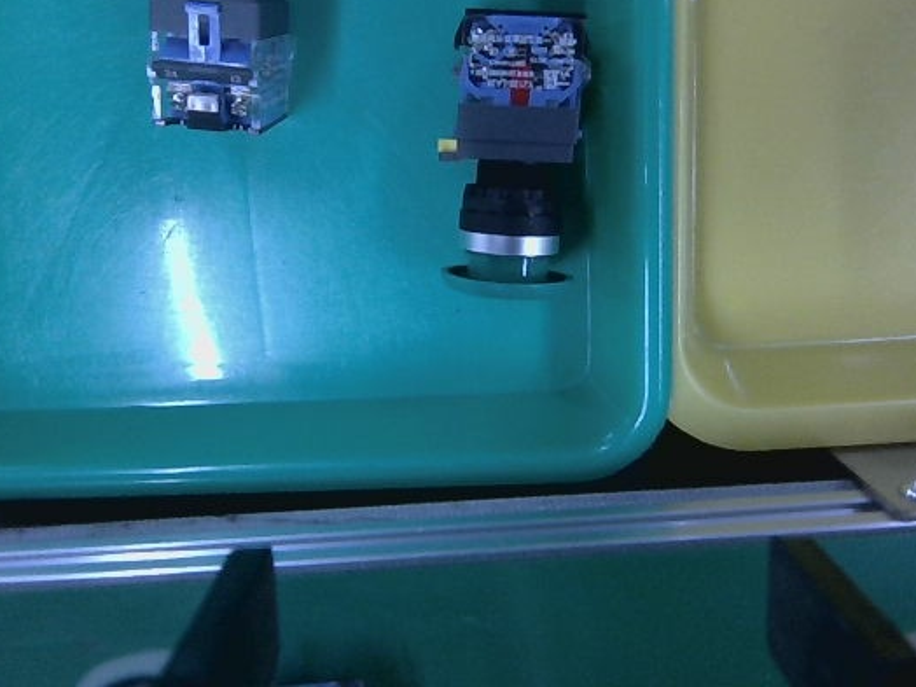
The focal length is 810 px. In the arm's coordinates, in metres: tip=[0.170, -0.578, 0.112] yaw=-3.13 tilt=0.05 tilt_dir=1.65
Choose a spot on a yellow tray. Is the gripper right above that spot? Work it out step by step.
Yellow tray: at (843, 306)
Going straight down, the gripper lands at: (492, 395)
Error right in the image ≈ 0.115 m
Error up in the image ≈ 0.026 m
Image right, in the arm's axes = (cos(yaw), sin(yaw)) = (cos(-3.13), sin(-3.13)) = (-1.000, -0.012)
Image up, in the arm's axes = (-sin(yaw), cos(yaw)) = (0.012, -1.000)
Move = error right × image right + error up × image up = 0.115 × (-1.000, -0.012) + 0.026 × (0.012, -1.000) = (-0.115, -0.027) m
Target = tip + move = (0.170, -0.578) + (-0.115, -0.027) = (0.055, -0.605) m
Distance to move = √((-0.115)² + (-0.027)²) = 0.118 m
Lined up (within 0.02 m)? 0.118 ≥ 0.02, so no
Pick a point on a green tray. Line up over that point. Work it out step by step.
Green tray: at (140, 306)
Going straight down, the gripper lands at: (492, 395)
Error right in the image ≈ -0.113 m
Error up in the image ≈ 0.031 m
Image right, in the arm's axes = (cos(yaw), sin(yaw)) = (cos(-3.13), sin(-3.13)) = (-1.000, -0.012)
Image up, in the arm's axes = (-sin(yaw), cos(yaw)) = (0.012, -1.000)
Move = error right × image right + error up × image up = -0.113 × (-1.000, -0.012) + 0.031 × (0.012, -1.000) = (0.113, -0.030) m
Target = tip + move = (0.170, -0.578) + (0.113, -0.030) = (0.283, -0.608) m
Distance to move = √(0.113² + (-0.030)²) = 0.117 m
Lined up before the move (within 0.02 m)? 0.117 ≥ 0.02, so no
